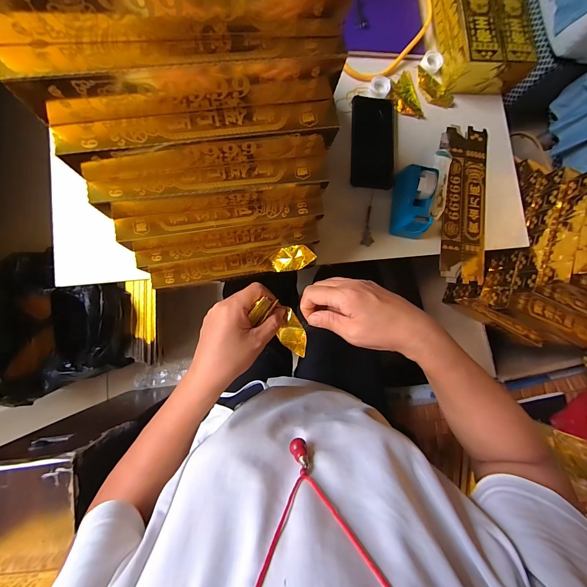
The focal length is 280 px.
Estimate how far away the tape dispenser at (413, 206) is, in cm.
46.7
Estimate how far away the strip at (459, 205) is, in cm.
51.3
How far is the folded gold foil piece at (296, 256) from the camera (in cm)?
38.7
